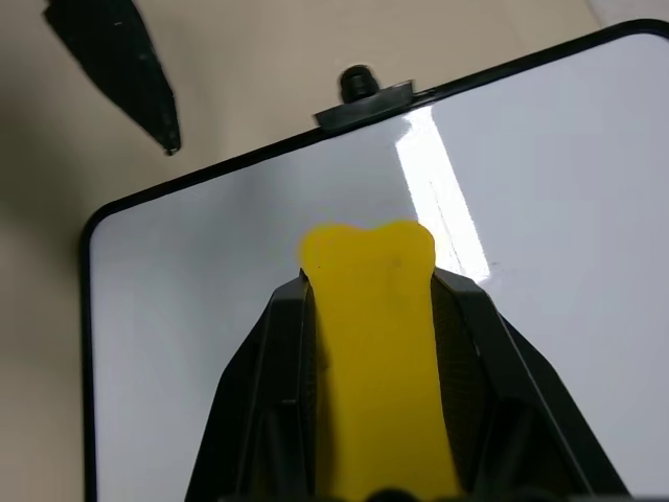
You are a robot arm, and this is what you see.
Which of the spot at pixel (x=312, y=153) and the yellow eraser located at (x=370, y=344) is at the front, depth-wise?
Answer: the yellow eraser located at (x=370, y=344)
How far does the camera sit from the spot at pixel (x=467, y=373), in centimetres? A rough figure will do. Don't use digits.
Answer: seven centimetres
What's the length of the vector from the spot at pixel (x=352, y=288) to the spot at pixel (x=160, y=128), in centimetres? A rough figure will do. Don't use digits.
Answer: seven centimetres
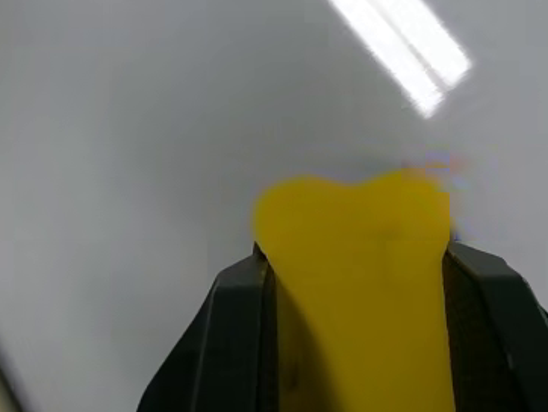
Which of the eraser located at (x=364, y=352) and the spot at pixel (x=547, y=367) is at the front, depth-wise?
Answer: the spot at pixel (x=547, y=367)
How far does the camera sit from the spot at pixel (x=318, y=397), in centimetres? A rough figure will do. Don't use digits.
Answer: nine centimetres
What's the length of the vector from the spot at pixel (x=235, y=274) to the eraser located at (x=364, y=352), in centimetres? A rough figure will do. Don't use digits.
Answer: two centimetres
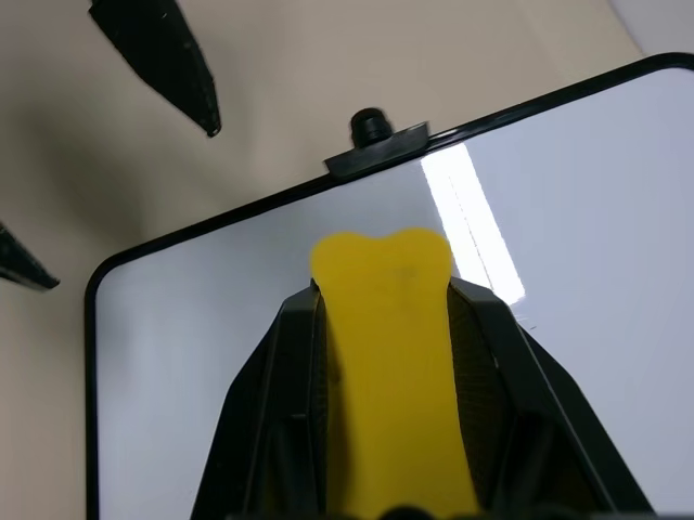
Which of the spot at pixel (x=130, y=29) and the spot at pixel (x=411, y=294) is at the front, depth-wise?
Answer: the spot at pixel (x=411, y=294)
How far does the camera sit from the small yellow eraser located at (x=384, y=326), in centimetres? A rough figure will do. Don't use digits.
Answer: nine centimetres
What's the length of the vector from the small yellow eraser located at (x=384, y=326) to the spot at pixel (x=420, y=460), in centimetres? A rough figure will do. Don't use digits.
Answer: three centimetres
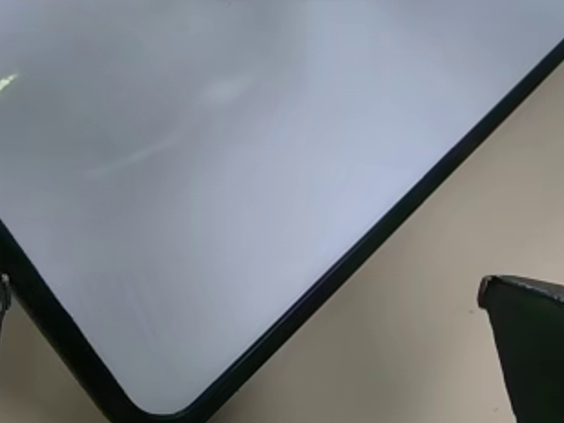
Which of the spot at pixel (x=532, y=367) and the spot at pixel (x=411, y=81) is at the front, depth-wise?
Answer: the spot at pixel (x=532, y=367)
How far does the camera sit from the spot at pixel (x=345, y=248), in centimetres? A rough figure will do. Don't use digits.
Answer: fourteen centimetres
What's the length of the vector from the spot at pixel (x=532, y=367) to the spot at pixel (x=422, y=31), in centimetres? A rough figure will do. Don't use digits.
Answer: nine centimetres
